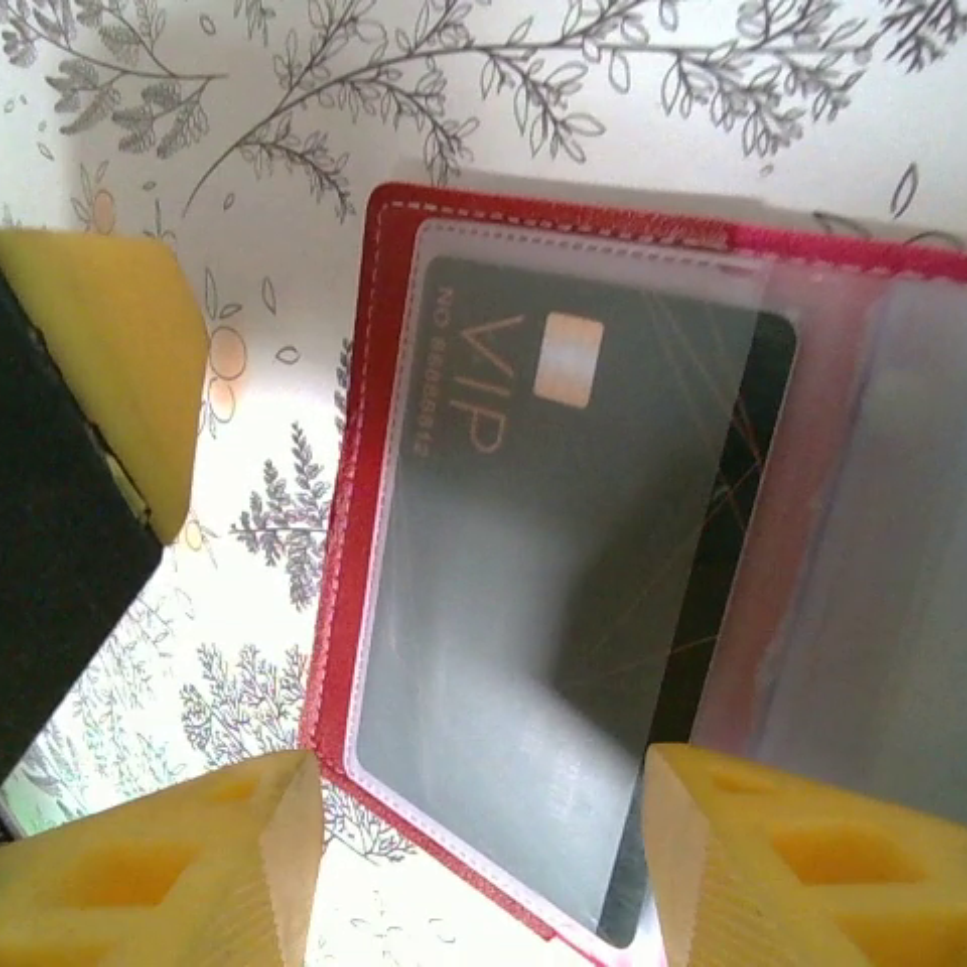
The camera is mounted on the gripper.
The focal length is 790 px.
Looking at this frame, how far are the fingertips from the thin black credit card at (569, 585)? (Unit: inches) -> 1.2 inches, roughly.
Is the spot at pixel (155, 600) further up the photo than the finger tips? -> Yes.
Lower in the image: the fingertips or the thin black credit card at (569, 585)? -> In the image, the fingertips appear lower than the thin black credit card at (569, 585).
